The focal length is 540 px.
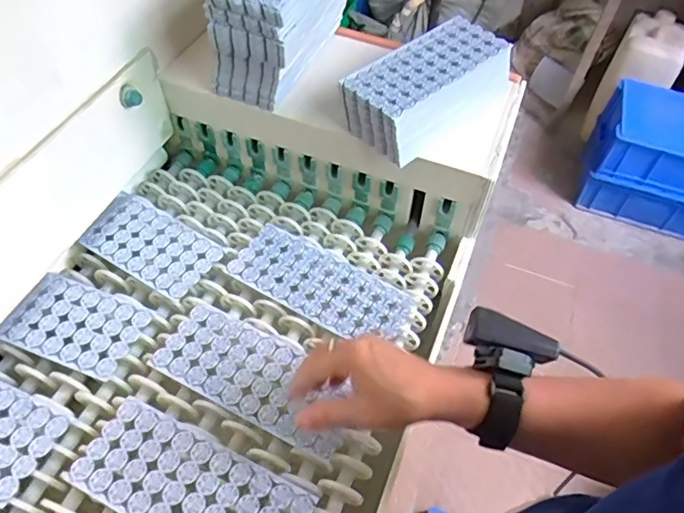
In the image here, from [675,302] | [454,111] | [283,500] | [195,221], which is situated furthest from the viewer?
[675,302]

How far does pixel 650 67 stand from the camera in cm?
166.8

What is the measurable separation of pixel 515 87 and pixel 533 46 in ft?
5.460

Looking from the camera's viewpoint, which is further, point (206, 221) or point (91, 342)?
point (206, 221)

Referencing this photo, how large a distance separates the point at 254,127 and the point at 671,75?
5.260 ft

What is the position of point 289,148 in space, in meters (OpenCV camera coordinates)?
(-0.063, -0.131, 0.665)

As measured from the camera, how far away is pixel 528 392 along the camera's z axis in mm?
413

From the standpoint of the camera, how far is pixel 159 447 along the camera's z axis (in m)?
0.490

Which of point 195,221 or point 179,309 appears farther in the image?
point 195,221

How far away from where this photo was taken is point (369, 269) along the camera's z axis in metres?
0.629

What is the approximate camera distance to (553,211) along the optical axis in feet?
6.162

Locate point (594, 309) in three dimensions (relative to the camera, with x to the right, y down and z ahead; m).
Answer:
(0.797, 0.168, 1.666)

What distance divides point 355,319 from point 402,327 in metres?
0.051

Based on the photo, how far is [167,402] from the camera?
528 mm

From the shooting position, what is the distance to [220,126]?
0.683 m

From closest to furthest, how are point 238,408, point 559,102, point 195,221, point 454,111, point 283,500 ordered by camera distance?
point 283,500 → point 238,408 → point 454,111 → point 195,221 → point 559,102

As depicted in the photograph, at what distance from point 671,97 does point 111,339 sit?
1711 millimetres

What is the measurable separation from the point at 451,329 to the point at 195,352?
47.31 inches

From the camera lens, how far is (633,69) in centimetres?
171.0

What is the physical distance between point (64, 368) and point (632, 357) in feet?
5.323

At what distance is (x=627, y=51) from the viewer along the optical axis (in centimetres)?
172.6

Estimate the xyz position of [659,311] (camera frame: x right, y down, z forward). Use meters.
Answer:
(0.987, 0.172, 1.631)
